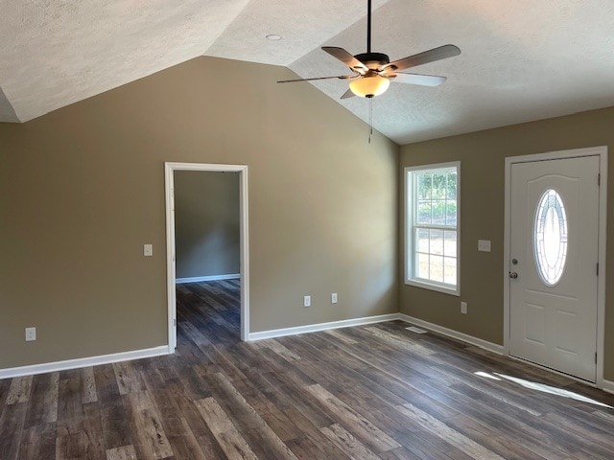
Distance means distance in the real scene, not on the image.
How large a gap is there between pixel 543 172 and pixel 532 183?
0.16 metres

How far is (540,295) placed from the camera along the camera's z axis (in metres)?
4.46

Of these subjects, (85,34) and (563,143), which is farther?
(563,143)

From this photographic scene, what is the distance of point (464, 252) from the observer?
5289 millimetres

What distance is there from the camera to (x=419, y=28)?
363 centimetres

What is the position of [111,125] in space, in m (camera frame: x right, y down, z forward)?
(-1.99, -1.07, 4.55)

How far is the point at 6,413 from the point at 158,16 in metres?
3.22

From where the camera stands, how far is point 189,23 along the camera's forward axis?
3439 mm

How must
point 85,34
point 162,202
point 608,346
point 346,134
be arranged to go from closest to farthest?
point 85,34 < point 608,346 < point 162,202 < point 346,134

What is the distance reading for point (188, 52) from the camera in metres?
4.46

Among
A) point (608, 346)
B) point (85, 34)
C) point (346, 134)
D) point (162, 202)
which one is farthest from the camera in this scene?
point (346, 134)

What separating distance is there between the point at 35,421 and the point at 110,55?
2.83m

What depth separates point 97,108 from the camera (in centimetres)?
448

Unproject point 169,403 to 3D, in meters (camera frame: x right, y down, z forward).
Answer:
(-1.14, 1.44, 3.68)

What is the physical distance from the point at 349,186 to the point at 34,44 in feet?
13.2

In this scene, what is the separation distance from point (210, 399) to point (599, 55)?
403 cm

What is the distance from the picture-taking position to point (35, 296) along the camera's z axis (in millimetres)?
4320

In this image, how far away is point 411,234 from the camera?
20.2 feet

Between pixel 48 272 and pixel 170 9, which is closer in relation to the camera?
pixel 170 9

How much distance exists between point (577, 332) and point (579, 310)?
21cm

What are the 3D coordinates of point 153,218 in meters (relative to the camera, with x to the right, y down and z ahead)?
(-1.64, -0.12, 4.75)

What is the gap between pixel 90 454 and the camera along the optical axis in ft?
9.56

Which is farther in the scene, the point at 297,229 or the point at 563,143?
the point at 297,229
